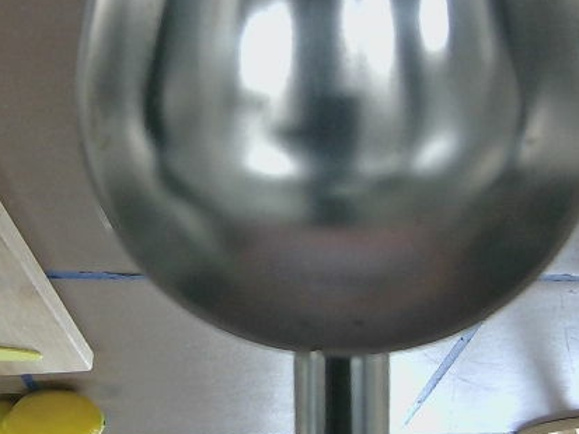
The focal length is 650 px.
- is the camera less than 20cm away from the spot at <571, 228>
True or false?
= True.
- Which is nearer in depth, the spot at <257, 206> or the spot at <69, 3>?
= spot at <257, 206>
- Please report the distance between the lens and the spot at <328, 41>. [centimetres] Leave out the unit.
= 8.8
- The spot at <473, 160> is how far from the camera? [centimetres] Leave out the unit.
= 9.6
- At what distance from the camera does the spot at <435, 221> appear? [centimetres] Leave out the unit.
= 9.6
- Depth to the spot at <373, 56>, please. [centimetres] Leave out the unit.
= 8.9
